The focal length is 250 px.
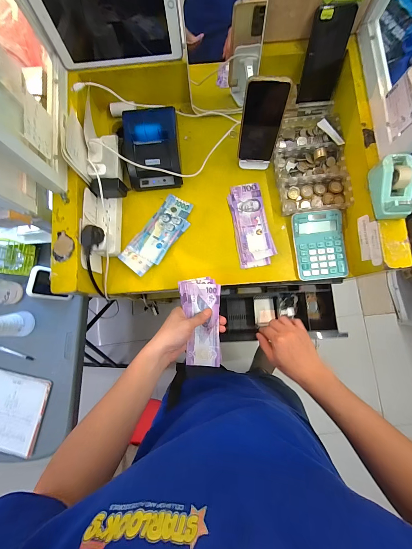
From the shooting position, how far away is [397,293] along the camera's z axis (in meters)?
1.376

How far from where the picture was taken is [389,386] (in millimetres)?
1355

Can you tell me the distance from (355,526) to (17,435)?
0.840 metres

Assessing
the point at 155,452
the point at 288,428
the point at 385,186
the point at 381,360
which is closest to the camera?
the point at 155,452

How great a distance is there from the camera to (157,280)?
54.8 centimetres

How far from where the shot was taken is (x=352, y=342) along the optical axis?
141.4 cm

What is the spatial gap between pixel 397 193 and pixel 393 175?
3.1cm

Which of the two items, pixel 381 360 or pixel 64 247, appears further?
pixel 381 360

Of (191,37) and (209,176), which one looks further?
(191,37)

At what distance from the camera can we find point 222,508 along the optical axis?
0.199 meters

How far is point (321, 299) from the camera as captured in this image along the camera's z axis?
1.965ft

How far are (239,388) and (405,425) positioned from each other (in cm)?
146.6

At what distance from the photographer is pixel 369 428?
1.201 ft

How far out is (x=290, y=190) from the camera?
1.815 feet

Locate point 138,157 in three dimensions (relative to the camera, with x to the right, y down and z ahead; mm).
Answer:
(-144, -249, 527)

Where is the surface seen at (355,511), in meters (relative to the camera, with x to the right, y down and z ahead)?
(0.128, 0.203, 0.212)

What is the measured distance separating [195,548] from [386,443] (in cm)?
32.2

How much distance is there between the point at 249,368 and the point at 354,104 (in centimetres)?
124.8

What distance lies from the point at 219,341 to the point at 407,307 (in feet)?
4.642

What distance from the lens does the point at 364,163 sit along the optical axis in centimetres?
47.2

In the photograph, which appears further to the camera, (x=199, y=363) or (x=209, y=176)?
(x=209, y=176)

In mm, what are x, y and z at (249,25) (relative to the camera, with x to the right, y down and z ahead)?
(95, -541, 539)

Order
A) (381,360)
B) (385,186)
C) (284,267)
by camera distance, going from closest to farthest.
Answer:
(385,186) < (284,267) < (381,360)
